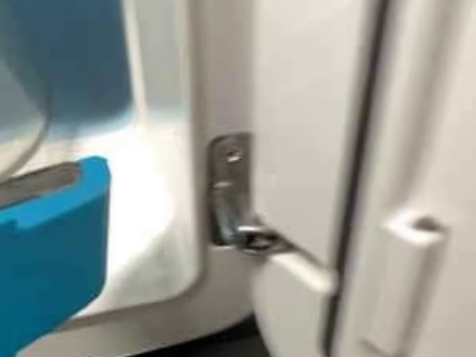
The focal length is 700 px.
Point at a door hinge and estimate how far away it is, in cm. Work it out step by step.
Pixel: (238, 229)
Edge pixels: (215, 138), (254, 253)
Span in pixels = sqrt((254 - 215)**2 + (253 - 138)**2) = 121 px
Real span ~ 2.9 cm
Depth = focal length * real span / span in pixels = 700 * 2.9 / 121 = 16.8 cm
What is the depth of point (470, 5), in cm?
10.3
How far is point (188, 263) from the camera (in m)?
0.197
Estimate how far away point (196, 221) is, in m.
0.184
